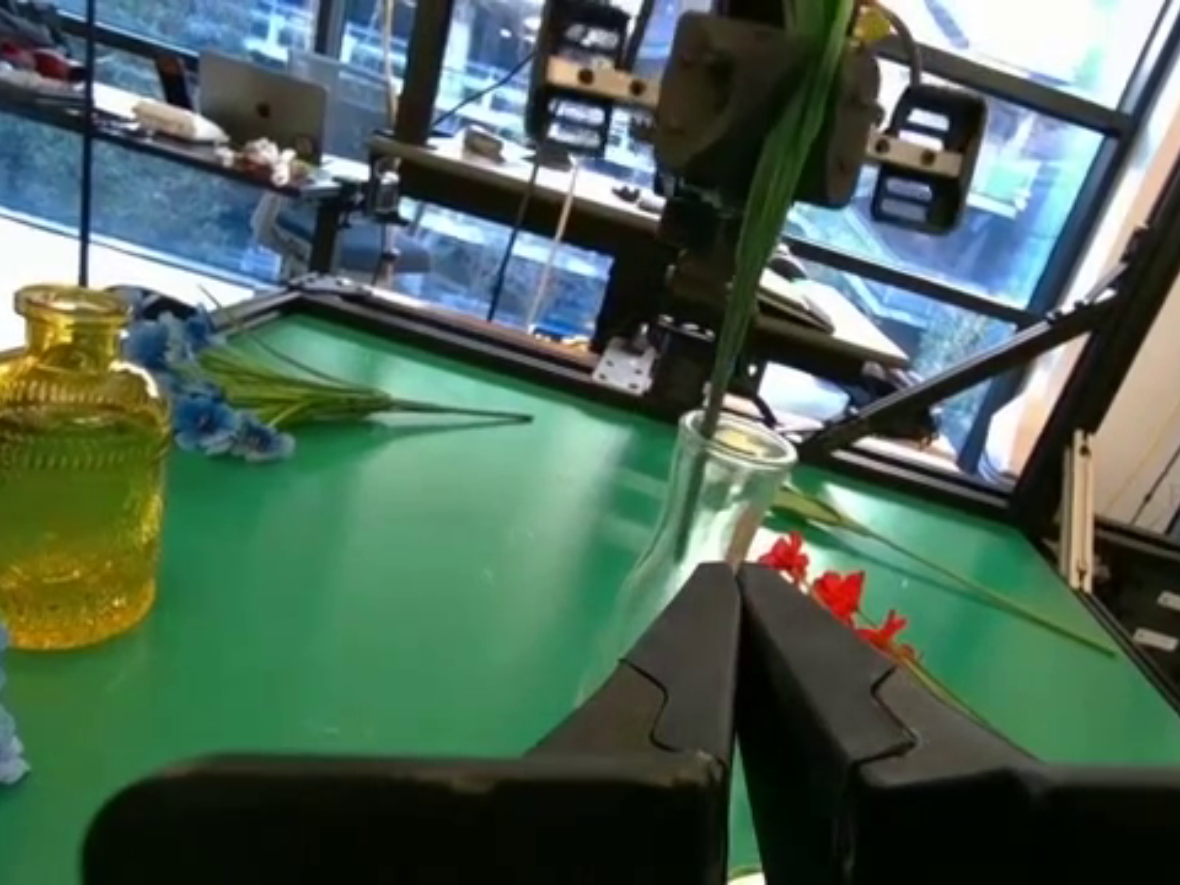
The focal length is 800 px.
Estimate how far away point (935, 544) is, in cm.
70.7
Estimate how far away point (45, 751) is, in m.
0.270
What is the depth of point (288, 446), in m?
0.495
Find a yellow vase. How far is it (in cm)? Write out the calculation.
Pixel: (60, 409)
Edge pixels: (62, 286), (62, 647)
Size in the image = 647 − 286 = 361 px
Actual size ≈ 13.9 cm
Depth = focal length × actual size / size in the image = 800 × 13.9 / 361 = 30.8 cm
